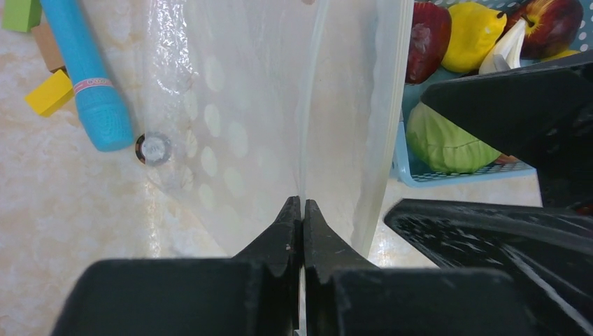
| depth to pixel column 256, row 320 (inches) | 1.3 |
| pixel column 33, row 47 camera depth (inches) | 13.1 |
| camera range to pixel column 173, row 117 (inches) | 13.7 |
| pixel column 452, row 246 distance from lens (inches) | 4.0 |
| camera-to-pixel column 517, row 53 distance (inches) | 13.2 |
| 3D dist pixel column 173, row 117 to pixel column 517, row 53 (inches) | 15.6 |
